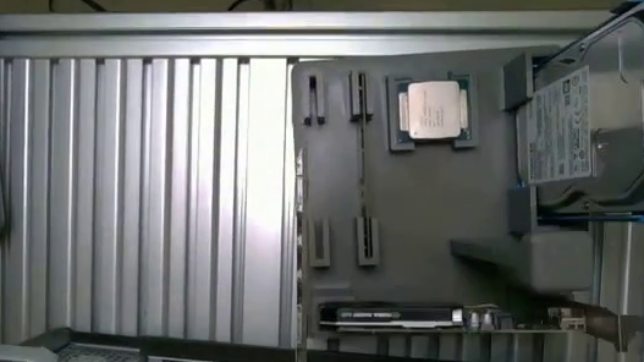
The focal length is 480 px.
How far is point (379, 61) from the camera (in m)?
0.37
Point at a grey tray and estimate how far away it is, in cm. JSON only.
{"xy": [427, 226], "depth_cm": 36.3}
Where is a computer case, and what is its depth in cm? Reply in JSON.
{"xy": [82, 361], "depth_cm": 34.4}
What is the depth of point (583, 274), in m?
0.23
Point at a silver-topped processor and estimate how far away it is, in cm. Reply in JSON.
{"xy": [434, 111], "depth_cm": 34.9}
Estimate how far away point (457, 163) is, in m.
0.36
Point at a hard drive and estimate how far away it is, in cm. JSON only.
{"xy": [585, 116], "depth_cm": 26.5}
